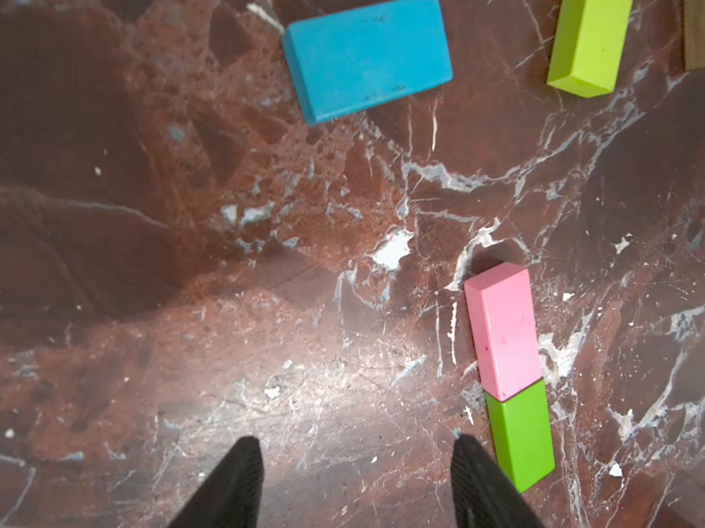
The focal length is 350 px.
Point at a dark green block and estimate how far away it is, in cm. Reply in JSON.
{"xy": [518, 416], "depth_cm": 18.8}
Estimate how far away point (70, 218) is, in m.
0.115
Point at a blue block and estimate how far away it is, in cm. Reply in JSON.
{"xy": [365, 57], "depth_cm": 12.7}
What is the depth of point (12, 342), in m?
0.115
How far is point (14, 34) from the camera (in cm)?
10.3
